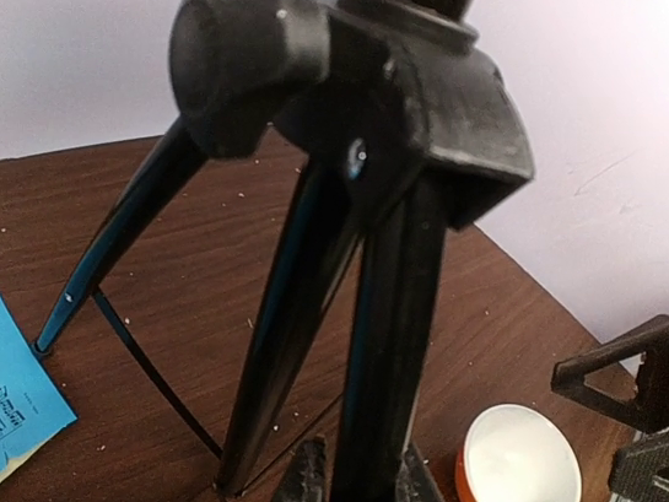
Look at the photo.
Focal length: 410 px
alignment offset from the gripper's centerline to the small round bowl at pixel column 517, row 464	138 mm to the right; 210 mm down
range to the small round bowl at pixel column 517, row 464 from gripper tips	285 mm
